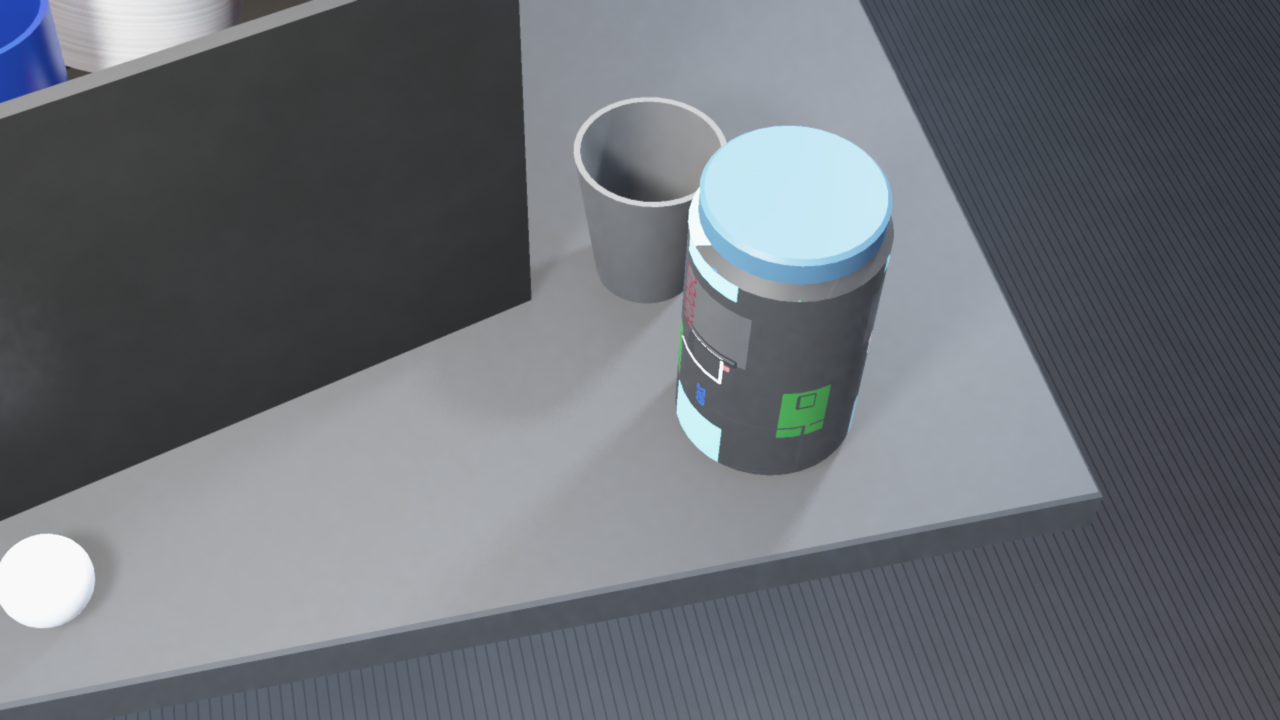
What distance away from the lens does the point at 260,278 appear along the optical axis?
0.688 meters

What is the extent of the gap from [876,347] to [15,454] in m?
0.409

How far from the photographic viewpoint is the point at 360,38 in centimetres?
62.1

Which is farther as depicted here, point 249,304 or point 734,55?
point 734,55

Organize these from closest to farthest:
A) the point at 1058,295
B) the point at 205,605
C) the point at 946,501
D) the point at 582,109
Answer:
1. the point at 205,605
2. the point at 946,501
3. the point at 582,109
4. the point at 1058,295

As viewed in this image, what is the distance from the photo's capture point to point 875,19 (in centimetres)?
222.0

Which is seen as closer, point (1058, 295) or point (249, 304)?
point (249, 304)

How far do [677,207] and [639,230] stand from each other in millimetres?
24

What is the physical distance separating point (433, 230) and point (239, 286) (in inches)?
3.67

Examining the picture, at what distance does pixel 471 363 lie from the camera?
0.776 m

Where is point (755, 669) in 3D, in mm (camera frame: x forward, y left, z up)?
(1594, -117, -314)

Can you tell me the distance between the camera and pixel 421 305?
760mm

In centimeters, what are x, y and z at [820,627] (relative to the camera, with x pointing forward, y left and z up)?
(162.5, -18.7, -27.7)

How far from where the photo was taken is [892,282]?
0.817 meters

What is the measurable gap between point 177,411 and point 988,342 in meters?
0.397

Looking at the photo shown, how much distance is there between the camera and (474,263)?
75.8 centimetres

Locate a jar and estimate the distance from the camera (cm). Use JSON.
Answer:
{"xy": [780, 297], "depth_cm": 63.4}

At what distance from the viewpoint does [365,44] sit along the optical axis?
0.624m
